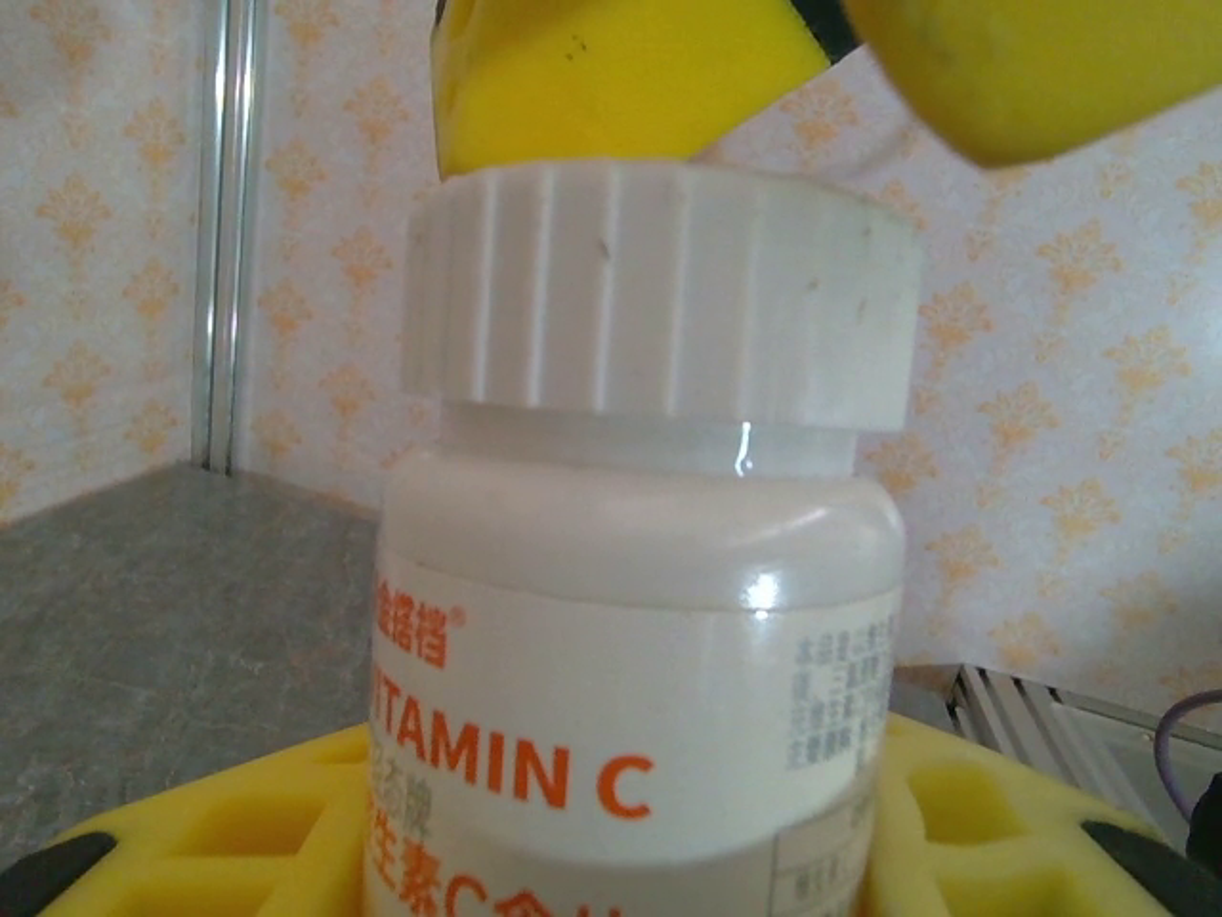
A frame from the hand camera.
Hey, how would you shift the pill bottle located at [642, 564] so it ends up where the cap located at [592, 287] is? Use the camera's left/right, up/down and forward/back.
0.3 cm to the left, 1.7 cm up and 0.0 cm back
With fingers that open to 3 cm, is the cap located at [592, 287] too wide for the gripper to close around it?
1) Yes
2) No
2
